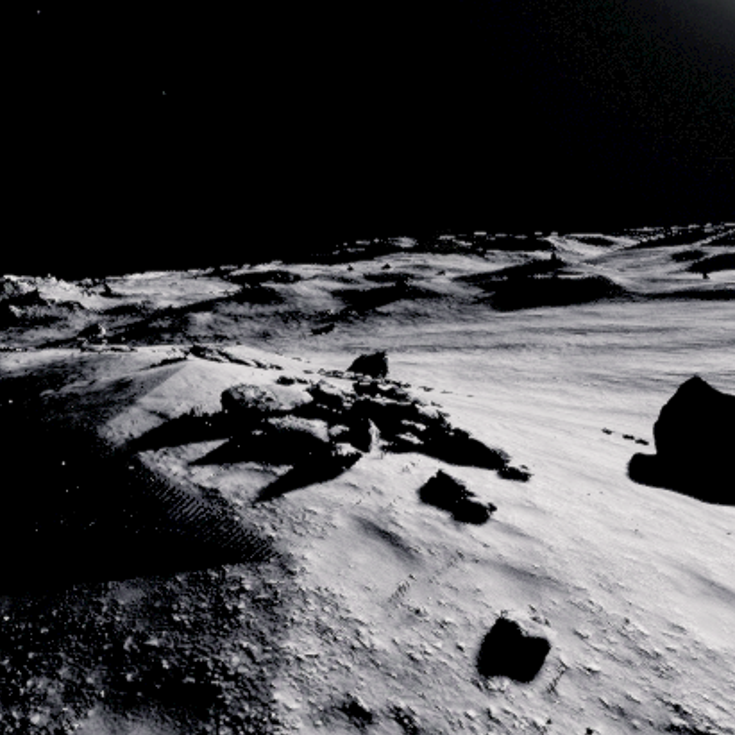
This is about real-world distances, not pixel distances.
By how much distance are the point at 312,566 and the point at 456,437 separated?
543 cm

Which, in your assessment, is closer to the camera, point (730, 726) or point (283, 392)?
point (730, 726)

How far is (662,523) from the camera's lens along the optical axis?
9.44 metres

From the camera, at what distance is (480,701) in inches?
189

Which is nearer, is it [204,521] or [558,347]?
[204,521]

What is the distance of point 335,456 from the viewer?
31.3 feet

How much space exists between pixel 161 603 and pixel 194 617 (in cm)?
51

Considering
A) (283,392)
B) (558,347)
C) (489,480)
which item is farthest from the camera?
(558,347)

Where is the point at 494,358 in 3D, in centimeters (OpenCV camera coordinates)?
(1481, -85, 6890)

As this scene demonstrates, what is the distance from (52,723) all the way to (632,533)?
7.67 metres

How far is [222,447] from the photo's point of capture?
950 centimetres

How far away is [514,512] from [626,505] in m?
2.63

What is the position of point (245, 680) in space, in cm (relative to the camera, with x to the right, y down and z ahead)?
(-103, 263, 474)

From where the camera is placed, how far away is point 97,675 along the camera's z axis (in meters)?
4.98

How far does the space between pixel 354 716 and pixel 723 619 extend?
4651 mm

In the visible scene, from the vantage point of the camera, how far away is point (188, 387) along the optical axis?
1322cm

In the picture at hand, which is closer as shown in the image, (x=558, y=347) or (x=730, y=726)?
(x=730, y=726)

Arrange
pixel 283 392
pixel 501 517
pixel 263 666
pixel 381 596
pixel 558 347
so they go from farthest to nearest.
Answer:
pixel 558 347 > pixel 283 392 > pixel 501 517 > pixel 381 596 > pixel 263 666

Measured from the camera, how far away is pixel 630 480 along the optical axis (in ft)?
39.4

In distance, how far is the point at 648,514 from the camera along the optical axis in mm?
9739

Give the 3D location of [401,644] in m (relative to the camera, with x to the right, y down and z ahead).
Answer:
(0.29, 2.57, 5.31)

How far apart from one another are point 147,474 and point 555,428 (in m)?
15.0

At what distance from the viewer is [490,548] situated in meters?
7.38
